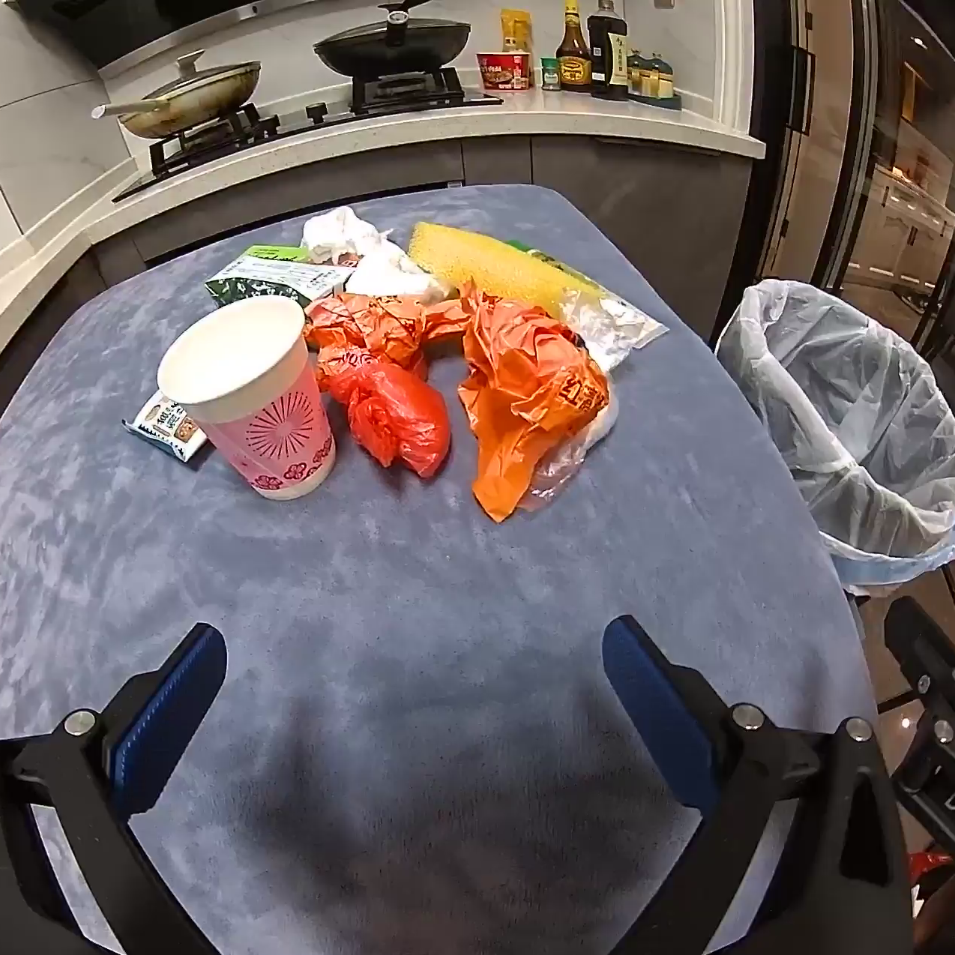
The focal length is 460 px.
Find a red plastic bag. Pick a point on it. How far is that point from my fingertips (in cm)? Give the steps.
Where the fingertips would meet: at (409, 606), depth: about 13.1 cm
Red plastic bag: at (399, 420), depth: about 20.7 cm
Ahead = object depth - fingertip depth = 20.7 - 13.1 = 7.6 cm
Right of the fingertips: about -0.5 cm
Down from the fingertips: about -6.4 cm
Distance = sqrt(ahead^2 + right^2 + down^2) = sqrt(7.6^2 + (-0.5)^2 + (-6.4)^2) = 9.9 cm
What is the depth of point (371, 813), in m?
0.138
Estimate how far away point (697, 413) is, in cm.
22.1
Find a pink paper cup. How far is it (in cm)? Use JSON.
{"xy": [260, 405], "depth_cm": 17.3}
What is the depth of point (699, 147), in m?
0.555
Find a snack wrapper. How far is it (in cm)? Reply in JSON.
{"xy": [166, 428], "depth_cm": 26.5}
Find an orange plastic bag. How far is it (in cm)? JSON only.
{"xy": [530, 398], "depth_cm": 16.6}
